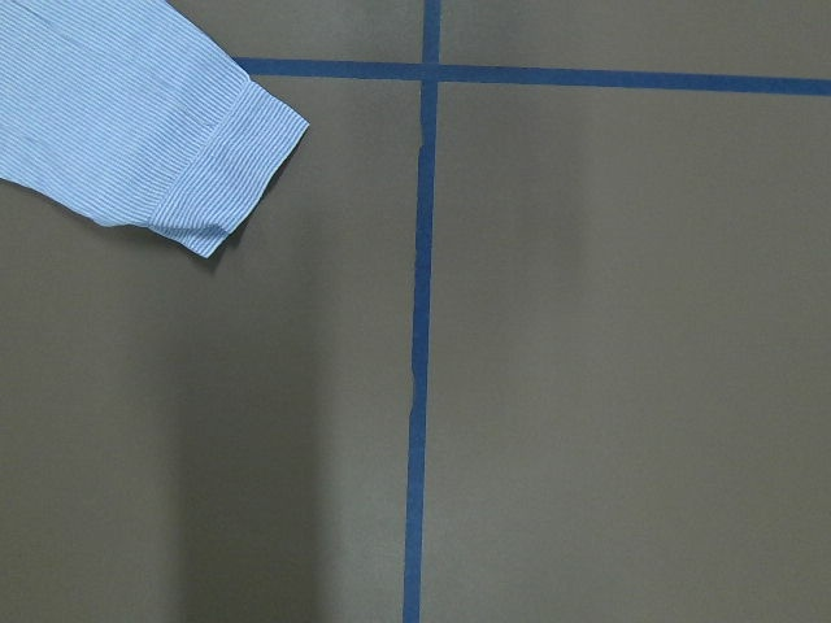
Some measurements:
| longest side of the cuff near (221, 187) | 102 mm. |
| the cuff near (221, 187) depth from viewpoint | 352 mm. |
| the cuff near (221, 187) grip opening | 44 mm. |
